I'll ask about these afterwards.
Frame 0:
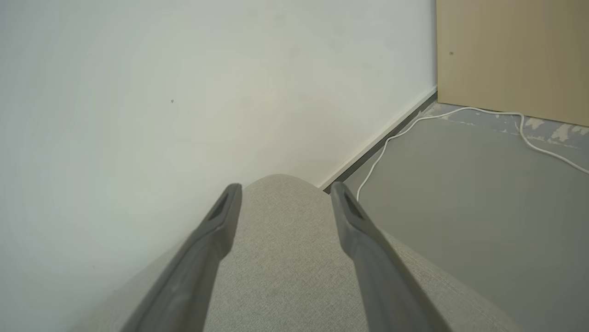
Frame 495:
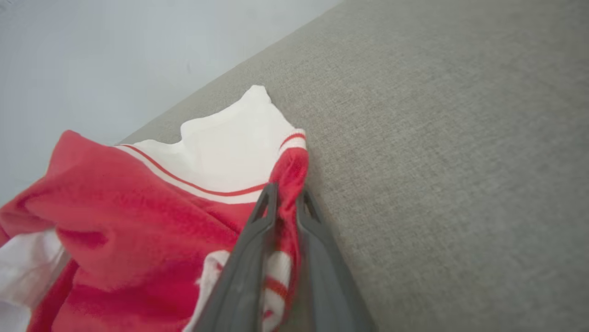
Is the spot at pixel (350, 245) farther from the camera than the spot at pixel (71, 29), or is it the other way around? The spot at pixel (71, 29).
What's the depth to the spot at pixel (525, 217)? 7.5 cm.
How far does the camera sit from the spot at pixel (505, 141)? 9.2 cm.
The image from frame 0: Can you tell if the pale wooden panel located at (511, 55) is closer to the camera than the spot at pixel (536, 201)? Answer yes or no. No.
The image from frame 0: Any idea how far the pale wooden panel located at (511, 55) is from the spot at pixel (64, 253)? 126.8 cm.
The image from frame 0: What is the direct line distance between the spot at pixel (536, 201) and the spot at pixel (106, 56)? 96.3 cm.
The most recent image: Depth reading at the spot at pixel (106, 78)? 43.8 cm.
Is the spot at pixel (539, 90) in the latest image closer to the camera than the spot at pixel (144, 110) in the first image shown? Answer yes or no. Yes.
